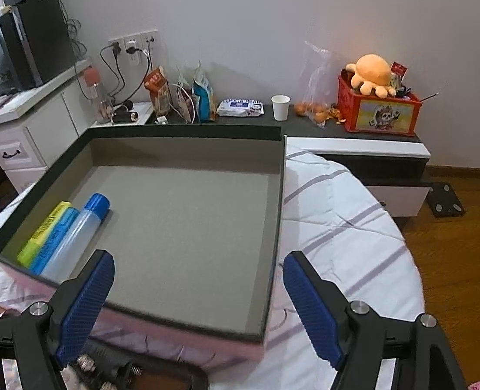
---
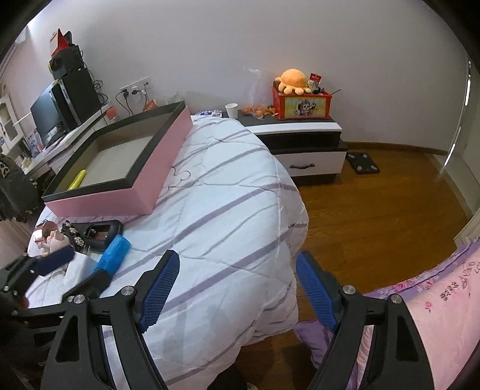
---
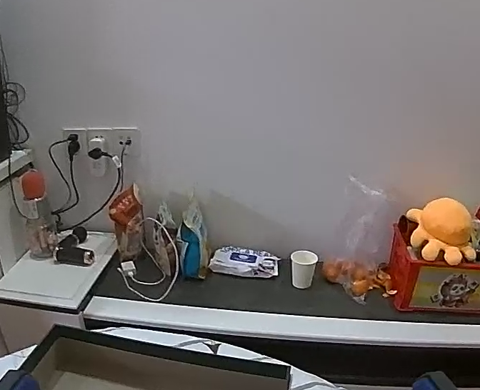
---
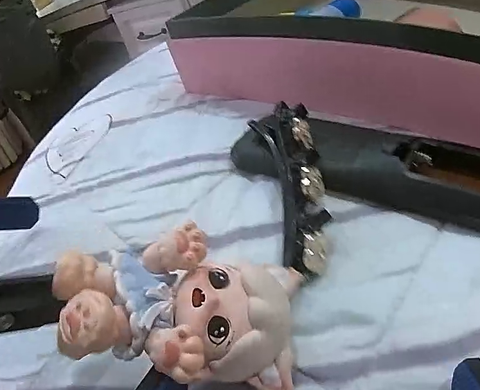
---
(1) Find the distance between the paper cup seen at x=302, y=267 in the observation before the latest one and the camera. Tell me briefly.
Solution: Approximately 118.2 centimetres.
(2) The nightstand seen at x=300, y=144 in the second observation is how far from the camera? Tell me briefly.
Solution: About 94.8 centimetres from the camera.
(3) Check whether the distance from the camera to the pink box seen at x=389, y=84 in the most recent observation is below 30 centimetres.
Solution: Yes
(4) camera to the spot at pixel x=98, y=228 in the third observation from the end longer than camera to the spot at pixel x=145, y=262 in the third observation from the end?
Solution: Yes
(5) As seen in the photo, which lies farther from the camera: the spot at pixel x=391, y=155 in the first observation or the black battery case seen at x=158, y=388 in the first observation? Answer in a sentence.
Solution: It's the spot at pixel x=391, y=155 in the first observation.
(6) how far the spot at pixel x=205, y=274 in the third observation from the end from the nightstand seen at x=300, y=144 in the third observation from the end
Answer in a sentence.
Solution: They're about 96.8 centimetres apart.
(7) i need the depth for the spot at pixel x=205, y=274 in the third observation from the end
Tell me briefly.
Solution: 15.3 centimetres, roughly.
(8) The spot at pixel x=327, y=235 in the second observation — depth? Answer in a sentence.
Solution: It's 90.7 centimetres away.
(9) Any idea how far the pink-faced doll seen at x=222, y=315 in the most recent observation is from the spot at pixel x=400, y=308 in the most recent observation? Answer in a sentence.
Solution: It's about 6.2 centimetres.
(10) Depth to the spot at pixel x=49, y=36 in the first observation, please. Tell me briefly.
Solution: Approximately 75.3 centimetres.
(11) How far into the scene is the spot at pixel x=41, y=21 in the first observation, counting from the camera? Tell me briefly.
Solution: Looks like 68.1 centimetres.
